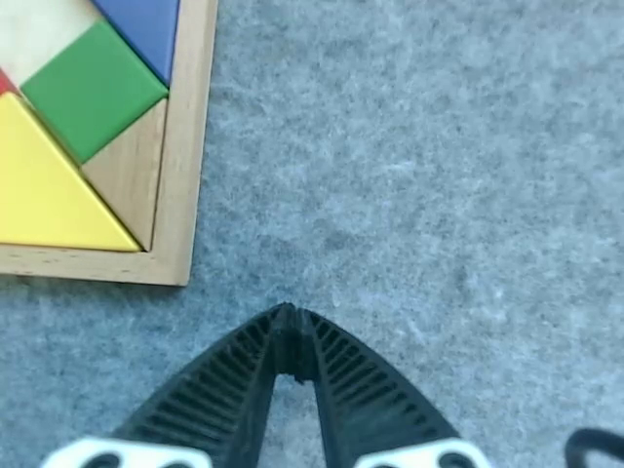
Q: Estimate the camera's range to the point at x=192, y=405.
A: Maybe 0.088 m.
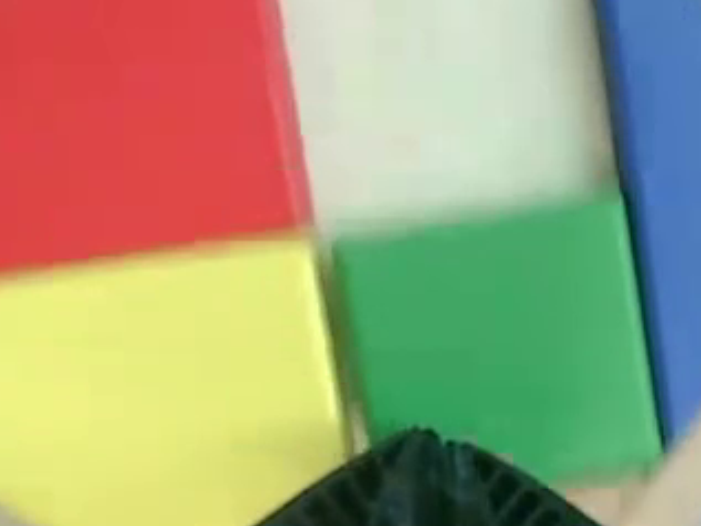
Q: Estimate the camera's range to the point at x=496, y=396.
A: Maybe 0.114 m.
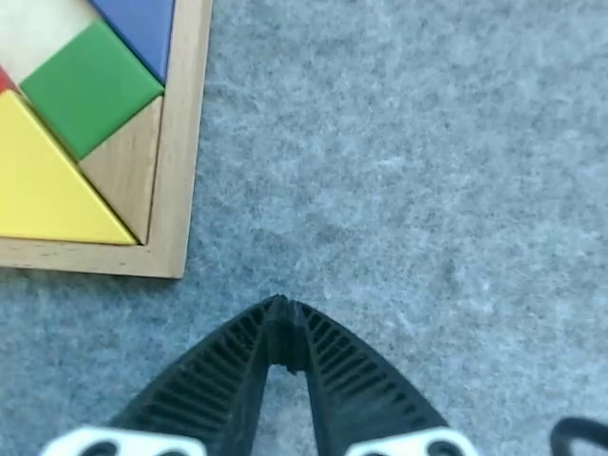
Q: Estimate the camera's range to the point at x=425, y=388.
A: Maybe 0.131 m.
